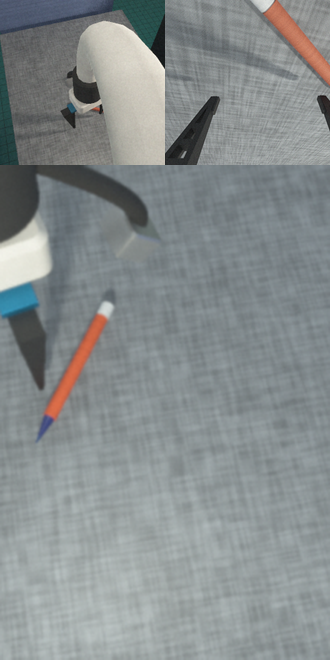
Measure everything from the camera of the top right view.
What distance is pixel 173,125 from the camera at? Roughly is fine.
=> The depth is 18 centimeters.
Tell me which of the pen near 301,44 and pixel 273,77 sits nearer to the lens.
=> The pen near 301,44 sits closer.
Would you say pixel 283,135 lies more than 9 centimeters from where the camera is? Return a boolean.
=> true
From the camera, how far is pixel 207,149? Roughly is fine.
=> Pixel 207,149 sits about 22 centimeters away.
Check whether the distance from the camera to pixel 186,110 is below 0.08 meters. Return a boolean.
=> false
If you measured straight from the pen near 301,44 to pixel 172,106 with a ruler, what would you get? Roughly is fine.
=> It's about 14 centimeters.
